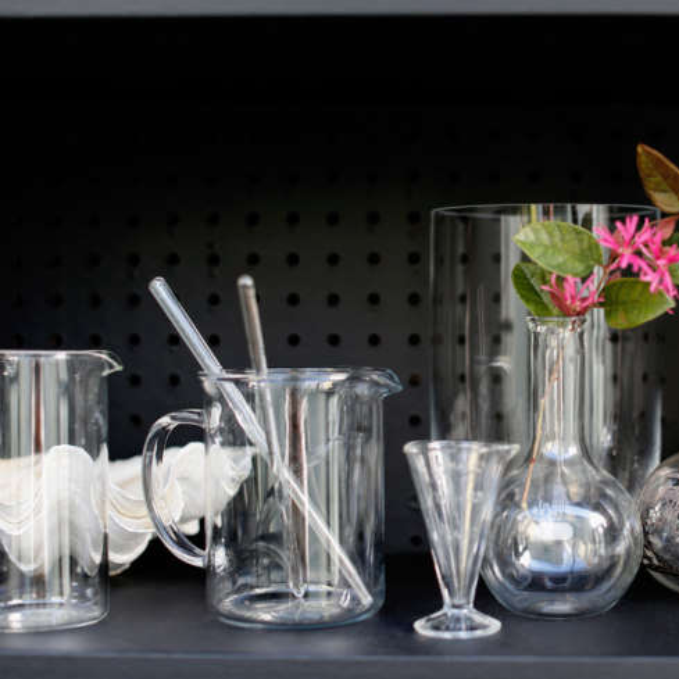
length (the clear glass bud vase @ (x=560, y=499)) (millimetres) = 162
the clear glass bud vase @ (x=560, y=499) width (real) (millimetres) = 72
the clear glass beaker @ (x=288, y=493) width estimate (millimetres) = 129
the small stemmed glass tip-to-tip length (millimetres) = 102
